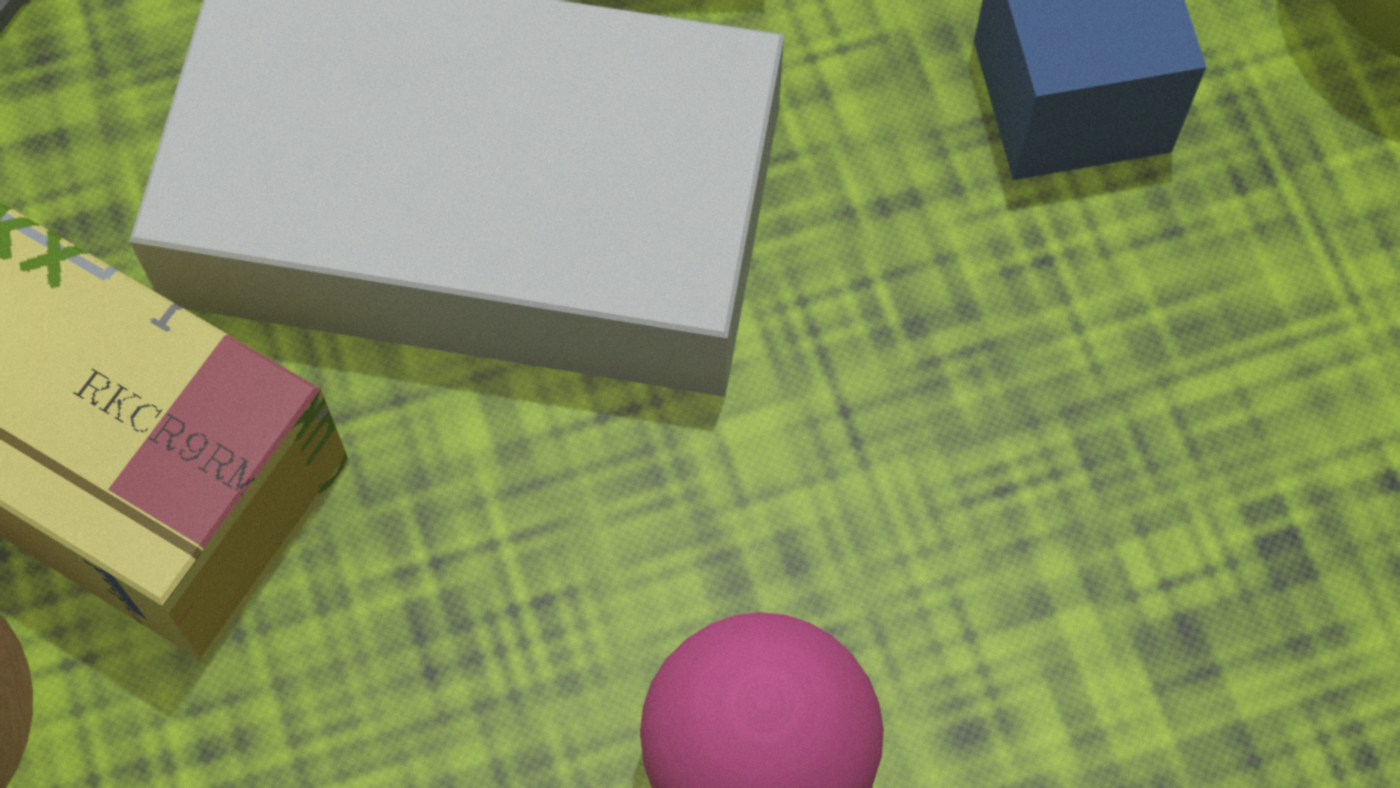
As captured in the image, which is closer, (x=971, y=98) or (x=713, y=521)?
(x=713, y=521)

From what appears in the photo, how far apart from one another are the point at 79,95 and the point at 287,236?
0.241ft

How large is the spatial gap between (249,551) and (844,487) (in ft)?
0.36

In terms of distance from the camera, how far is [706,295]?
0.40 m

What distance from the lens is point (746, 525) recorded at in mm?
412

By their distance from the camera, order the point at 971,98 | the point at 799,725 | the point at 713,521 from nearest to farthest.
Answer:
1. the point at 799,725
2. the point at 713,521
3. the point at 971,98

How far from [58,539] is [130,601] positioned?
0.77 inches

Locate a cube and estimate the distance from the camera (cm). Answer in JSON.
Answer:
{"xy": [1087, 79], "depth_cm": 41.1}

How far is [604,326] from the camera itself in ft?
1.31

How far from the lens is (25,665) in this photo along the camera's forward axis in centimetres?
39.8

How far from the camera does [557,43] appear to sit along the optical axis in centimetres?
41.8

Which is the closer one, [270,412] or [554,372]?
[270,412]

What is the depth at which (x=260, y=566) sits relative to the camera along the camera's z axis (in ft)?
1.32

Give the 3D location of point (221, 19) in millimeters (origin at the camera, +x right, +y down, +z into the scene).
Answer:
(-90, -71, 420)

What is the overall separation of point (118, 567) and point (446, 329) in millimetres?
78

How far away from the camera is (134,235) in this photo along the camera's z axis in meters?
0.40

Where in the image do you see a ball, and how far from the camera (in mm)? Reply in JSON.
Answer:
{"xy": [761, 710], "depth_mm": 356}

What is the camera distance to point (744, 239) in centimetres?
40.3

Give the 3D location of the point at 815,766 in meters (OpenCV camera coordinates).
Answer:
(0.018, 0.060, 0.357)
